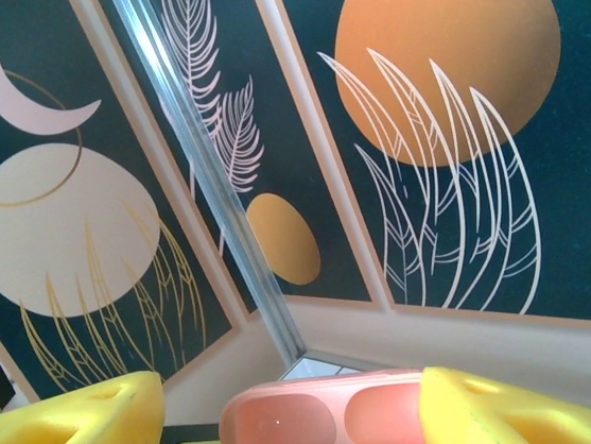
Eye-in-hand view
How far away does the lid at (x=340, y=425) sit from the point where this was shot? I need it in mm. 96
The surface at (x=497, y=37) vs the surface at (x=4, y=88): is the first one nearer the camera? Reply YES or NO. YES
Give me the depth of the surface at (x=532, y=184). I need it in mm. 420
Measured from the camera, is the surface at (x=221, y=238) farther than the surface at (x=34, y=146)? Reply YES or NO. YES
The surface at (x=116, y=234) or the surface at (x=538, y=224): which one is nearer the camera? surface at (x=538, y=224)
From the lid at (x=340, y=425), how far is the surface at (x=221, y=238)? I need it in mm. 693
